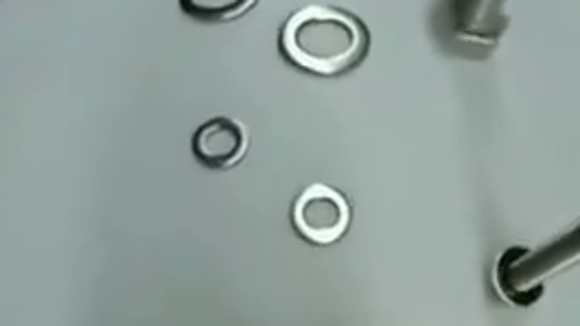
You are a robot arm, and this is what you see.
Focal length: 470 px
Q1. Let me know whether the small washer at pixel column 316, row 16 exceeds 2.5 in in width. Write 1 for yes and 0 for no.
A1. 0

